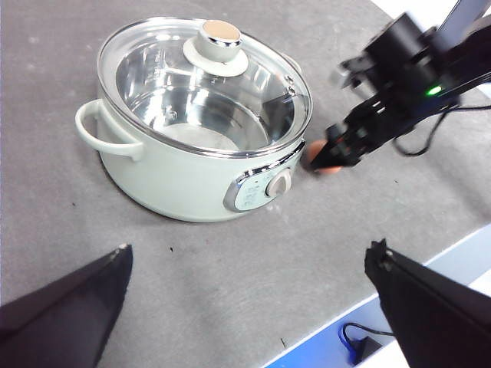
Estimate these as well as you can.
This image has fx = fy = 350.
Facing the lens head-on, would the lid be off to your right or left?
Answer: right
If a laser pointer's dot moved from the lid to the egg located at 314,150 on a screen displaying this picture, would it travel right or left?
Answer: right
